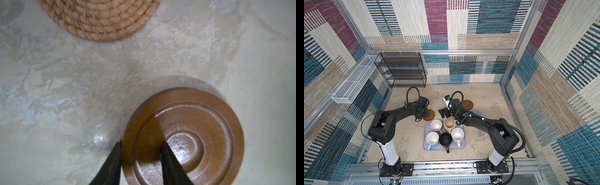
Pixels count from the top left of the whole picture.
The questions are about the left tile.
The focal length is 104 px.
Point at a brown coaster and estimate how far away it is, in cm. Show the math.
Pixel: (200, 128)
Endpoints: (123, 136), (243, 136)
Apparent size = 243 - 123 = 120 px
Real size ~ 10.4 cm
Depth = focal length * real size / apparent size = 104 * 10.4 / 120 = 9.0 cm
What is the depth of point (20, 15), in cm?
8.2
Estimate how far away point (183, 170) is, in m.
0.062
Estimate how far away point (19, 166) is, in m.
0.098
